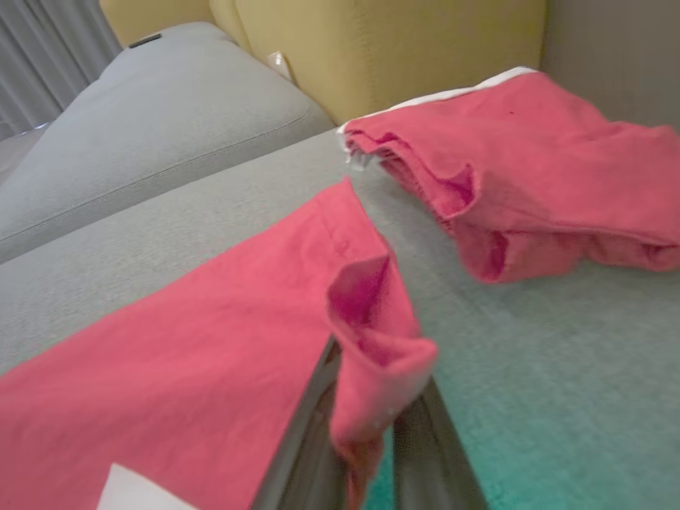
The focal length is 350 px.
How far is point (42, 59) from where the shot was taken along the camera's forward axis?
2.857 metres

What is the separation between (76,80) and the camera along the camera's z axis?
300.6 centimetres

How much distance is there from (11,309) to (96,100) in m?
0.763

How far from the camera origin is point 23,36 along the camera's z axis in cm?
274.3

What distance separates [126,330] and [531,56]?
614mm

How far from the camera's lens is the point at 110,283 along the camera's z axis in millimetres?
220

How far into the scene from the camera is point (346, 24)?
0.452m

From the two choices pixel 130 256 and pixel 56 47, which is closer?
pixel 130 256

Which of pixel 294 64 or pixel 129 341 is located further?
pixel 294 64

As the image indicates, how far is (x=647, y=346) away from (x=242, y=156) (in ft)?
1.648

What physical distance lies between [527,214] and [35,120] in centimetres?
403.2

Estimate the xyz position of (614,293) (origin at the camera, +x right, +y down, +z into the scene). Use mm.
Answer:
(116, 16, 136)

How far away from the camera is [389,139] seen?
0.543ft

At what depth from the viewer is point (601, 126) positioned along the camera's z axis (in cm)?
18.6

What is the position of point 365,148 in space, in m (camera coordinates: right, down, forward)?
(0.013, -0.054, 0.182)

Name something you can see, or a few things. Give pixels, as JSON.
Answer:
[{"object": "red cloth garment", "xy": [197, 340]}]

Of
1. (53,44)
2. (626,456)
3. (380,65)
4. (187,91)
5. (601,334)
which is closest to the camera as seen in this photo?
(626,456)

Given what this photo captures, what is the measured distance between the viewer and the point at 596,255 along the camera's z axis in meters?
0.139
